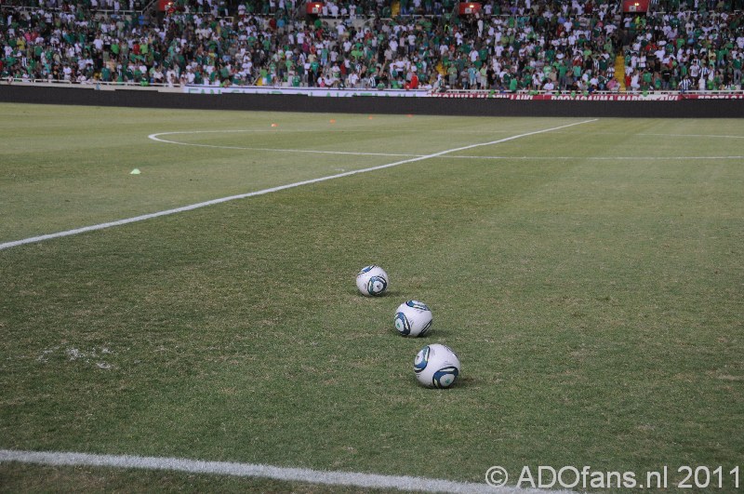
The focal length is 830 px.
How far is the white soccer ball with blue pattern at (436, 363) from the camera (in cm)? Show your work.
Opposite edges: (413, 366), (460, 366)
True span ≈ 22.1 cm
Apparent span = 460 - 413 = 47 px
Distance = focal length * true span / apparent span = 830 * 22.1 / 47 = 390.3 cm
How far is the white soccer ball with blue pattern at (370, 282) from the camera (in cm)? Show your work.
Opposite edges: (355, 280), (388, 280)
True span ≈ 22.0 cm
Apparent span = 388 - 355 = 33 px
Distance = focal length * true span / apparent span = 830 * 22.0 / 33 = 553.3 cm
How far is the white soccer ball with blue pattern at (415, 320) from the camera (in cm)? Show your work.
Opposite edges: (393, 318), (432, 318)
True span ≈ 21.7 cm
Apparent span = 432 - 393 = 39 px
Distance = focal length * true span / apparent span = 830 * 21.7 / 39 = 461.8 cm
